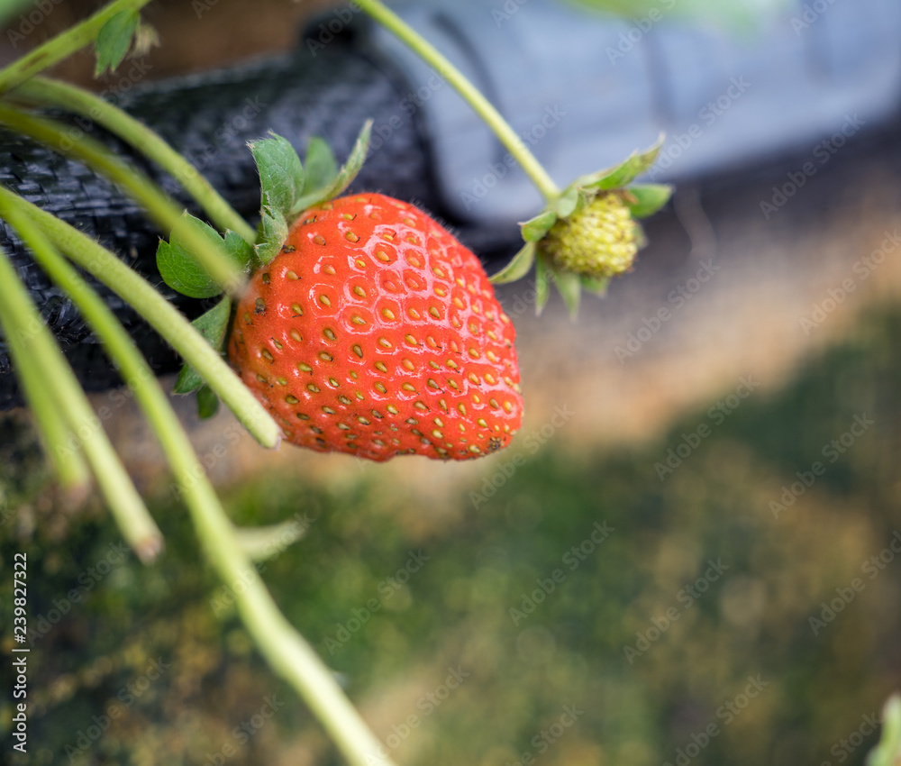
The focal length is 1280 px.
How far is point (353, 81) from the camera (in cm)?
22.8
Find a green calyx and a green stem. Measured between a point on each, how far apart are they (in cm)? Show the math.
Green calyx: at (588, 232), depth ≈ 17.3 cm
Green stem: at (141, 144), depth ≈ 16.2 cm
Offset across the image ≈ 5.9 cm
Depth offset = 17.3 - 16.2 = 1.1 cm
Total distance = √(offset across the image² + depth offset²) = √(5.9² + 1.1²) = 6.0 cm
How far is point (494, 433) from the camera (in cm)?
16.3
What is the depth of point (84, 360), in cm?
17.5
